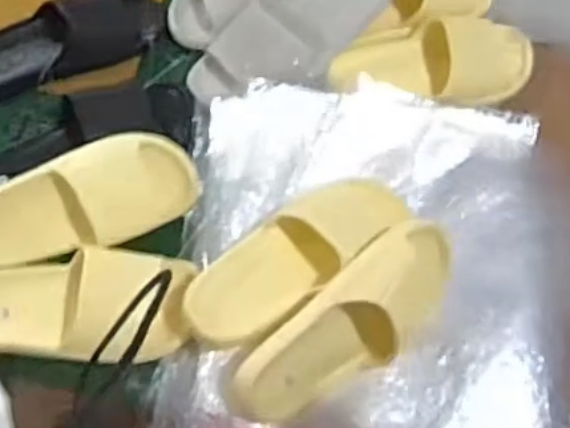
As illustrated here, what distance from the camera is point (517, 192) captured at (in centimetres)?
82.2

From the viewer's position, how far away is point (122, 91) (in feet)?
2.817

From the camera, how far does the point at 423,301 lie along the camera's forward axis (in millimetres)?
753

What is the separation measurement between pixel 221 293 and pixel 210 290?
0.010m

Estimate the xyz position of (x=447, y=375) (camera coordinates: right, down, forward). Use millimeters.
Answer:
(152, 151, 755)

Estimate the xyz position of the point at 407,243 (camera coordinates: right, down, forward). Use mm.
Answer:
(112, 27, 739)

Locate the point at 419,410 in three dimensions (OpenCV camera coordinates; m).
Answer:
(0.124, 0.182, 0.747)

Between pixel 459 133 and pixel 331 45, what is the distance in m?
0.167

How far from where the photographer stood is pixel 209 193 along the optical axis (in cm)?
82.1

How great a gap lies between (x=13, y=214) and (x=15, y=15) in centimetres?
28.9

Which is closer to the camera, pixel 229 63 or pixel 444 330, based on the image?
pixel 444 330

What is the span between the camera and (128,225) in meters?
0.788

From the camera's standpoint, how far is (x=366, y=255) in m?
0.738

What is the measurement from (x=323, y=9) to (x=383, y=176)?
0.645ft

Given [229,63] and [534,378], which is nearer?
[534,378]

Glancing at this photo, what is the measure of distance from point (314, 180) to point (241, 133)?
91mm

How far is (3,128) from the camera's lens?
88.3 centimetres

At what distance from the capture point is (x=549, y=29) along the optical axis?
3.154 feet

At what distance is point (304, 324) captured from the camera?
71.3 centimetres

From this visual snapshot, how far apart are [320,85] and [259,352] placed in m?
0.314
